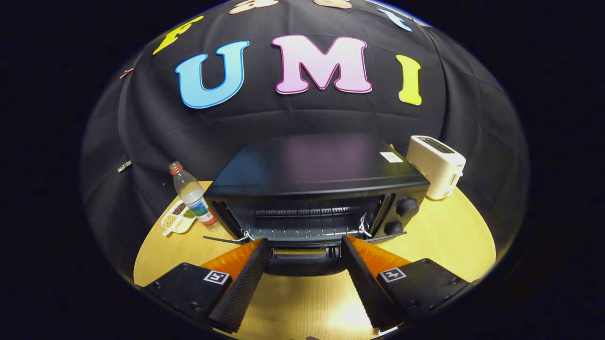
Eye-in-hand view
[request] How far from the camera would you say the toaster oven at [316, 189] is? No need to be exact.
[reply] Approximately 16 centimetres
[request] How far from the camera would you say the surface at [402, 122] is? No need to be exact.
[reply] Approximately 50 centimetres
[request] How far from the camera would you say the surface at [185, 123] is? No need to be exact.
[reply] Approximately 45 centimetres
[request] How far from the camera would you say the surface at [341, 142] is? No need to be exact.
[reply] Approximately 29 centimetres
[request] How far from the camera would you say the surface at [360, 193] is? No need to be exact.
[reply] Approximately 16 centimetres
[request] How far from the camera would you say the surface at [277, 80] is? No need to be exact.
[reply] Approximately 42 centimetres
